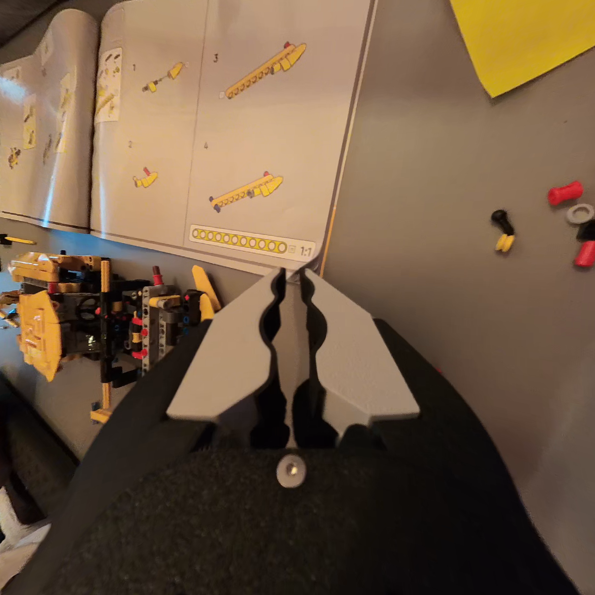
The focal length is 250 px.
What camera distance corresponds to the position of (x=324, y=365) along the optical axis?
0.077m

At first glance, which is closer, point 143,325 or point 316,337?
point 316,337

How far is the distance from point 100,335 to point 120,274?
0.080 meters

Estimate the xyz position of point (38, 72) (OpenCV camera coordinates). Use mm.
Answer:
(-298, -259, 288)

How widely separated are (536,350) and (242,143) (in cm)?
20.6

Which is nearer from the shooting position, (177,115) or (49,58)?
(177,115)

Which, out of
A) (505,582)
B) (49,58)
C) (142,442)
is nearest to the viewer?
(505,582)

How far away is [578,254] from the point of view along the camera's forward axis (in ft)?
0.344

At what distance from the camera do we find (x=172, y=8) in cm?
19.2

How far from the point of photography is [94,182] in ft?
0.813

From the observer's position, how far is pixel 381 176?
0.139 meters

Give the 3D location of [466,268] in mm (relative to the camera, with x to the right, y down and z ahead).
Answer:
(82, -14, 124)

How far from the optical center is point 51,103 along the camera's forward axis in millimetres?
261

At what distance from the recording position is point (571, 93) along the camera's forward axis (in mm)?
104

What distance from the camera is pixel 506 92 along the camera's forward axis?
113mm

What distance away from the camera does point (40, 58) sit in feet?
0.922

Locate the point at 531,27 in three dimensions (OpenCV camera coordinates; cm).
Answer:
(9.9, -11.4, 10.7)

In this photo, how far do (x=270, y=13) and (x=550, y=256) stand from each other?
21.2 cm

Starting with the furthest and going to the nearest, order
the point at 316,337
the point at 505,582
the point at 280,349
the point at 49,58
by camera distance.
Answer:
the point at 49,58
the point at 280,349
the point at 316,337
the point at 505,582

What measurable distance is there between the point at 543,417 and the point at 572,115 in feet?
0.424

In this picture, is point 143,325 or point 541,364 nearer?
point 541,364

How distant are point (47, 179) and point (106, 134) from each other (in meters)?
0.097

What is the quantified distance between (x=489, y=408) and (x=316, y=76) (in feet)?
0.669
